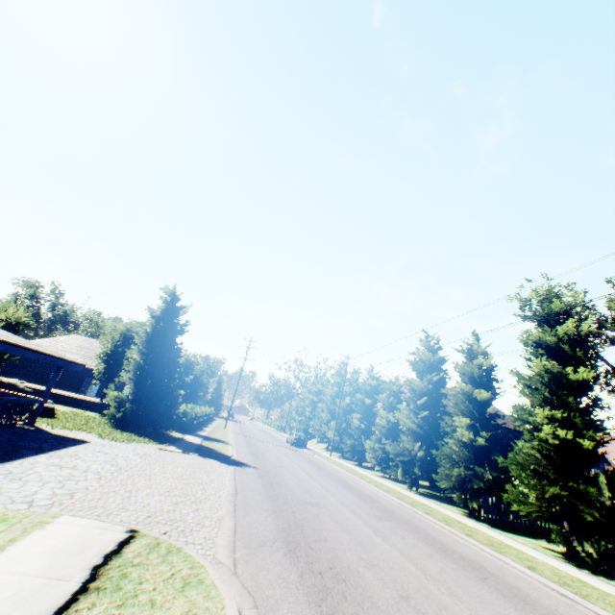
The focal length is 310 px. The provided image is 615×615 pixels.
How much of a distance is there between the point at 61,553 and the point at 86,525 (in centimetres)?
111

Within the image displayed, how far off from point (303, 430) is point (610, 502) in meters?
46.1

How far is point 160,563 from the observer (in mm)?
4809

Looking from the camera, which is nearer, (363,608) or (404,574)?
(363,608)

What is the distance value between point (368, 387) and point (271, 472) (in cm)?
2082

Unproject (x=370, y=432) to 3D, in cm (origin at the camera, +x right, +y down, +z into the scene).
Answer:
(679, 1353, 3319)

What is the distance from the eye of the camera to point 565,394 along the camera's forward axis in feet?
45.9

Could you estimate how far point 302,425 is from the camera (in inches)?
2111

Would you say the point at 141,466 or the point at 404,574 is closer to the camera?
the point at 404,574

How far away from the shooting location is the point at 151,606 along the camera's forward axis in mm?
3801

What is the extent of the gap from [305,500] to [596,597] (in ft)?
27.9

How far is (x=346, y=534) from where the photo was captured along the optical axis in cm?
866

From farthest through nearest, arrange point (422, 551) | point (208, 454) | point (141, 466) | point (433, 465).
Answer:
point (433, 465)
point (208, 454)
point (141, 466)
point (422, 551)

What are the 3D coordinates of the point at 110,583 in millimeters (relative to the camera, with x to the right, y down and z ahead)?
(-2589, 3639, 4051)

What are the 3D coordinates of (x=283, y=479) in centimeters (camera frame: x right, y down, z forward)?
(-111, 816, 1455)

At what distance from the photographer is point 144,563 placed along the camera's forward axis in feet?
15.4

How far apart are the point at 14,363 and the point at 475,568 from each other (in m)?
53.5

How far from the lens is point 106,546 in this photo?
493 centimetres

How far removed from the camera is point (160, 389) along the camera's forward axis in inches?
810

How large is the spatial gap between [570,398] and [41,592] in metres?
16.9

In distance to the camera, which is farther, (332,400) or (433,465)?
(332,400)

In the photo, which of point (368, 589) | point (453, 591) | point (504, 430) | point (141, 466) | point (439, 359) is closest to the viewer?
point (368, 589)

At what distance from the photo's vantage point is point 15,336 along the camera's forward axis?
12.5 m
